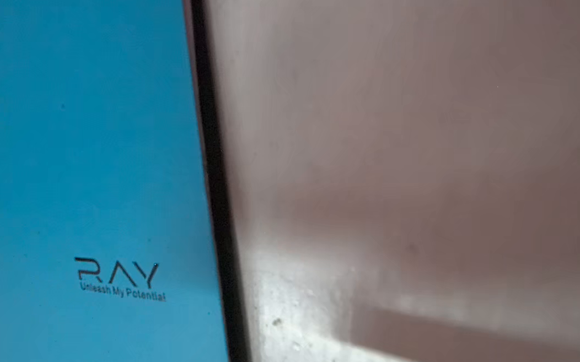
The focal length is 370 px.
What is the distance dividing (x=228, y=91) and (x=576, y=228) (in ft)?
0.256

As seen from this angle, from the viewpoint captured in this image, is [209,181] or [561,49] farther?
[209,181]

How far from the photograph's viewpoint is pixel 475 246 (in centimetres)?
9.4

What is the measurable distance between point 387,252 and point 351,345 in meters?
0.029

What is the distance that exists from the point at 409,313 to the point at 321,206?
3.3cm

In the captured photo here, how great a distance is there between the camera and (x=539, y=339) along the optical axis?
0.307 feet

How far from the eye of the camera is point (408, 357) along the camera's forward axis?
0.342 ft

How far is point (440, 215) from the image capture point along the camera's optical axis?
9.4 centimetres

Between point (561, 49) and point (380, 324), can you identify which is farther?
point (380, 324)

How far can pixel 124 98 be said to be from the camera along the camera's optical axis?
0.105 metres

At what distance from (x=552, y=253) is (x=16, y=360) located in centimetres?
22.0

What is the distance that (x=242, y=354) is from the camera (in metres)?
0.122

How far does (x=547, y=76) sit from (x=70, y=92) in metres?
0.118

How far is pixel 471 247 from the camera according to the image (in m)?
0.094

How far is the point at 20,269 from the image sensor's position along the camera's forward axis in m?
0.141

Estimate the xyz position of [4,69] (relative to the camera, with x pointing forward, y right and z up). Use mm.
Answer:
(119, -103, 40)

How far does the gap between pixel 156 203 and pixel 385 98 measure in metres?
0.067

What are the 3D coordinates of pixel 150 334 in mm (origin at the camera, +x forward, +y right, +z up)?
(122, -50, -52)

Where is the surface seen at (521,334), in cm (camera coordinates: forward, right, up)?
(9.5, 4.9, -3.2)

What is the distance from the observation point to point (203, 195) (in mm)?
106
